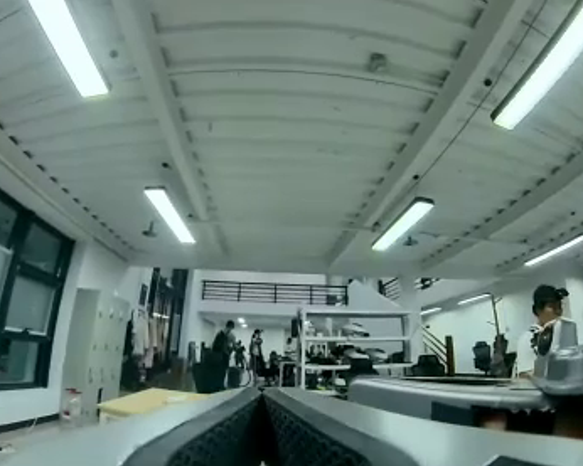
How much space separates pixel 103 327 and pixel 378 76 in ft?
13.260

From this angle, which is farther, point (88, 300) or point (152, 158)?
point (88, 300)

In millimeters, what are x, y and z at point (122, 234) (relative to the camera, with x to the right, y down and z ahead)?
(-2764, -28, 3657)

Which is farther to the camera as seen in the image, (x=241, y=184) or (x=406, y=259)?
(x=406, y=259)

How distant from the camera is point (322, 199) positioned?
2.878 m

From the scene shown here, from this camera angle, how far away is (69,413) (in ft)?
6.058

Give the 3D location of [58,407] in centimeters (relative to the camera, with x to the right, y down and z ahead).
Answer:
(-296.4, 220.7, 199.9)

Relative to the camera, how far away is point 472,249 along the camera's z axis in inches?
156.46

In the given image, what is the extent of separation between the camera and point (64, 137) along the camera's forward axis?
174.7 cm

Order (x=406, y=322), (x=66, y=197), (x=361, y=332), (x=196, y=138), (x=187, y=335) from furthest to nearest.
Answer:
(x=187, y=335) > (x=406, y=322) > (x=361, y=332) > (x=66, y=197) > (x=196, y=138)

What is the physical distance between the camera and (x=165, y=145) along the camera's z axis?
2040 mm

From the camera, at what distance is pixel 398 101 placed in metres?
1.722

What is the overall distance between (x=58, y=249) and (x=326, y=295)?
19.748 feet

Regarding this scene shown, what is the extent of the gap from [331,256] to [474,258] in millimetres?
2760

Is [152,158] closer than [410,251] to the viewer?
Yes

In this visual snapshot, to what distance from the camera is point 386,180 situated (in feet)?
8.031

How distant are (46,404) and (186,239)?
282.0 centimetres

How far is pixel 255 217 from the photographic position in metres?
3.271

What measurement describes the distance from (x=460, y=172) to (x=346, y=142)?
124.9cm

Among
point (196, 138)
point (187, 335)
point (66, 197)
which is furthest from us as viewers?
point (187, 335)

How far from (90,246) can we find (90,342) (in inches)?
56.08

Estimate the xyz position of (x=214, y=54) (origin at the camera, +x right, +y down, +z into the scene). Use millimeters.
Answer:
(-438, -1117, 1386)

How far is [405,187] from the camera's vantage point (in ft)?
8.561
